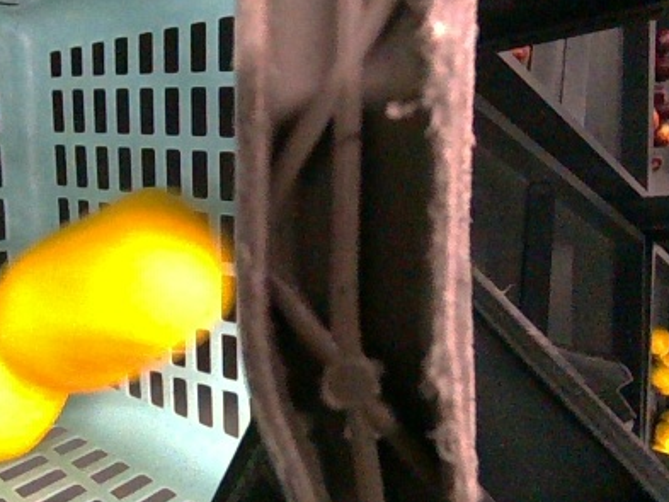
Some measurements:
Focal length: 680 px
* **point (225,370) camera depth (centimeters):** 28.5
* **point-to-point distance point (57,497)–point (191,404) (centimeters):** 6.8
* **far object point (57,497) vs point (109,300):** point (57,497)
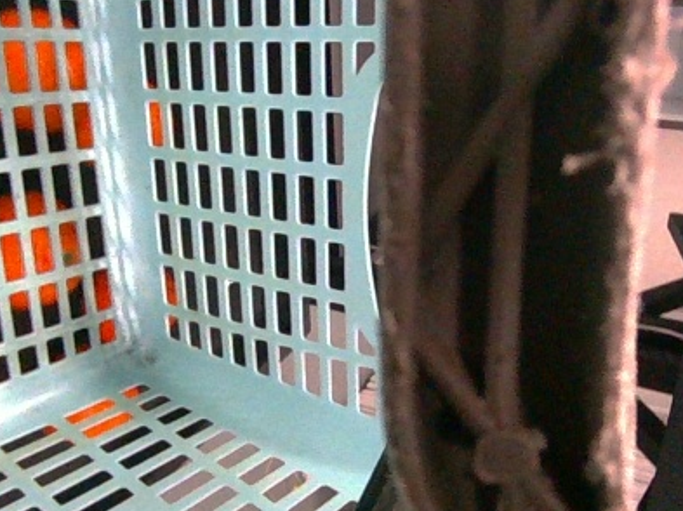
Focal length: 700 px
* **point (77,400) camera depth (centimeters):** 34.3
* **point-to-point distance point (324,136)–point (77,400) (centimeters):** 18.2
